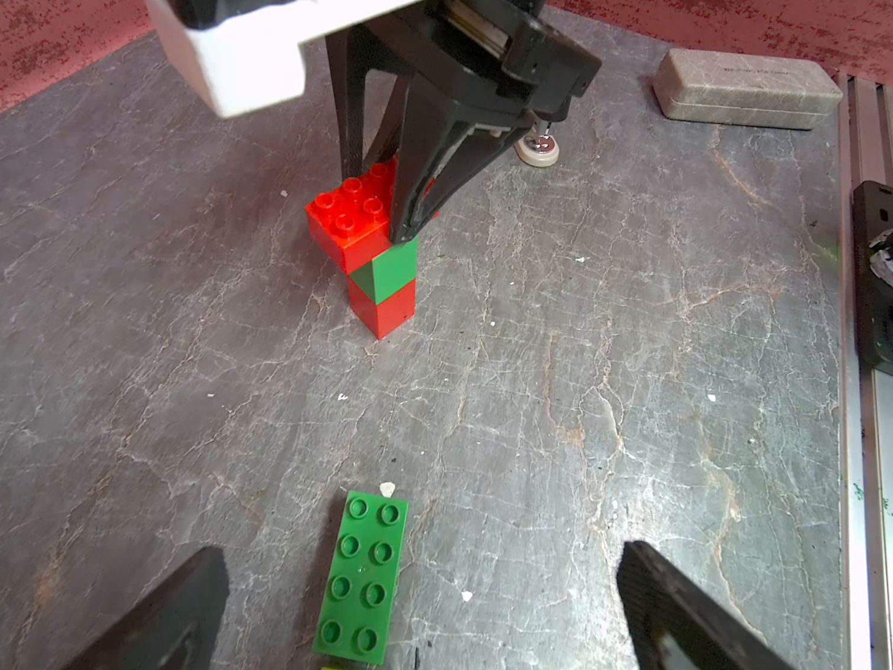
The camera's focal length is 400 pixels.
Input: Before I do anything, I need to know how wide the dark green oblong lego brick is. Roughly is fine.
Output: 3 cm.
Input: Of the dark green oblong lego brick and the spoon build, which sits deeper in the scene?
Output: The spoon build.
